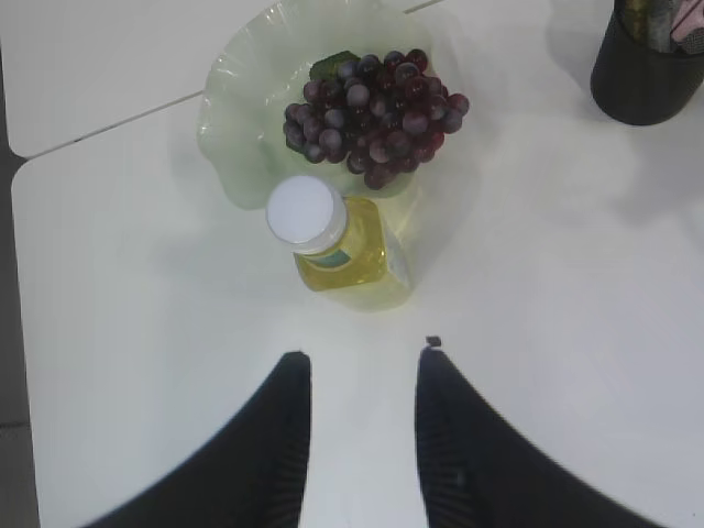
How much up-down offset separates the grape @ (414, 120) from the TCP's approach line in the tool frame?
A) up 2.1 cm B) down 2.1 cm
A
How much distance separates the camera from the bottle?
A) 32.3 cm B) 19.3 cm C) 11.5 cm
A
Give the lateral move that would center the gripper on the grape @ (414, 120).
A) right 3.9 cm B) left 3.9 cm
A
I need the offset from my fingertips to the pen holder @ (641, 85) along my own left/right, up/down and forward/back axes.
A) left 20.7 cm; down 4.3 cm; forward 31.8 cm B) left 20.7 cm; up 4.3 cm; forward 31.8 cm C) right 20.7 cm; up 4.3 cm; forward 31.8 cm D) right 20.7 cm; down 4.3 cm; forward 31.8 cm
C
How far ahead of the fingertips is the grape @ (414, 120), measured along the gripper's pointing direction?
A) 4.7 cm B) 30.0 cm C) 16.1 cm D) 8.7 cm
B
